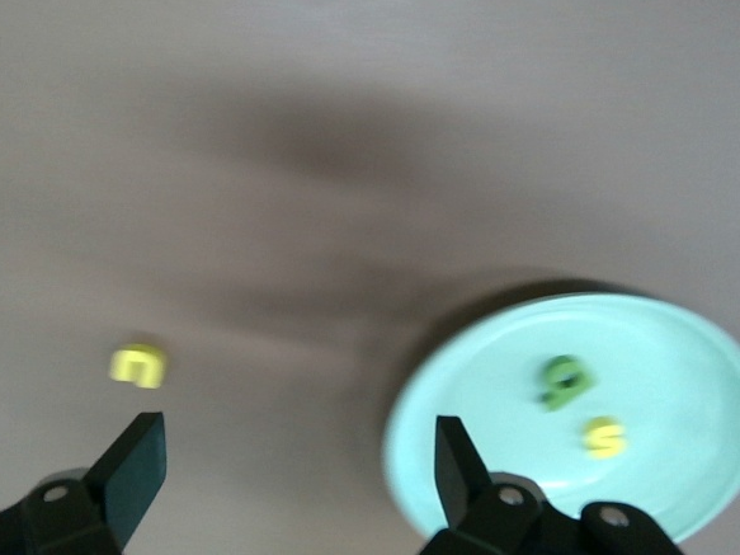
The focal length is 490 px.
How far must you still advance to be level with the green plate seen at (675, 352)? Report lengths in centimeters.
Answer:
10.0 cm
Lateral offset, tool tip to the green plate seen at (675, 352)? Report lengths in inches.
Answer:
7.7 in to the right
